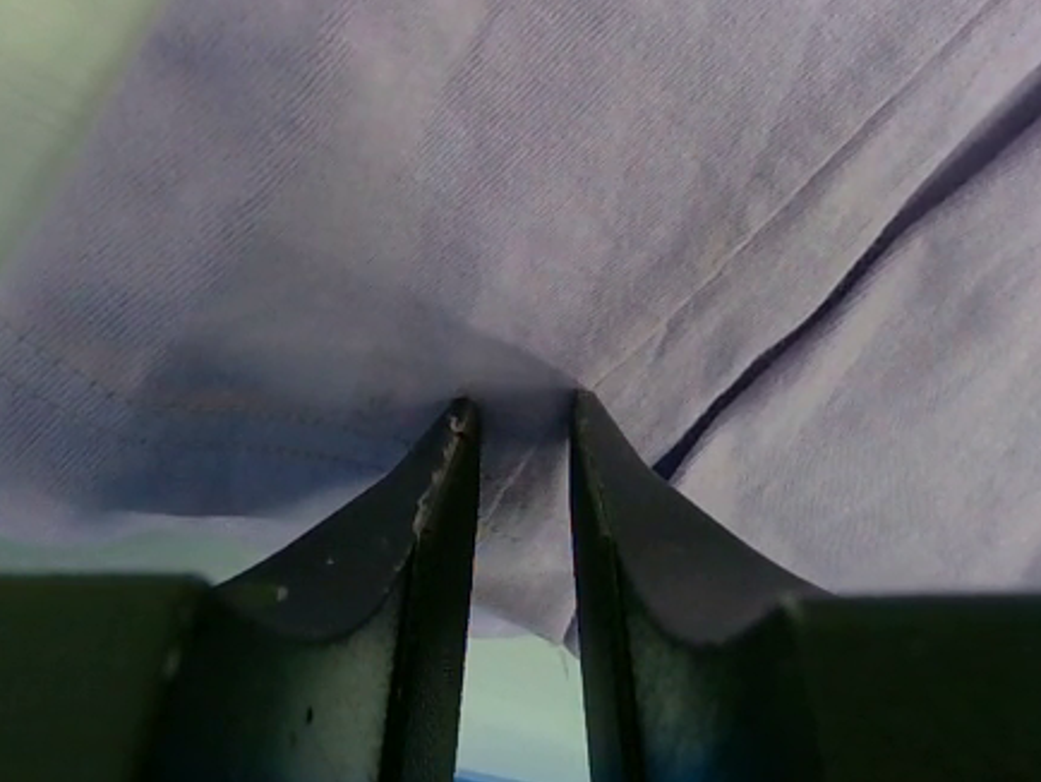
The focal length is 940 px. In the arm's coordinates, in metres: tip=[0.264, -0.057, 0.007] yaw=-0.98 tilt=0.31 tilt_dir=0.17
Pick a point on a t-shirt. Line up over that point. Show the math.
T-shirt: at (703, 77)
Where the gripper would land: (512, 409)
Gap right in the picture ≈ 0.025 m
Gap up in the picture ≈ 0.054 m
Picture right, in the arm's axes = (cos(yaw), sin(yaw)) = (cos(-0.98), sin(-0.98)) = (0.557, -0.830)
Picture up, in the arm's axes = (-sin(yaw), cos(yaw)) = (0.830, 0.557)
Move = gap right · picture right + gap up · picture up = 0.025 · (0.557, -0.830) + 0.054 · (0.830, 0.557) = (0.059, 0.009) m
Target = tip + move = (0.264, -0.057) + (0.059, 0.009) = (0.323, -0.048) m
Length of the move = √(0.059² + 0.009²) = 0.060 m
Lined up before the move (within 0.02 m)? 0.060 ≥ 0.02, so no
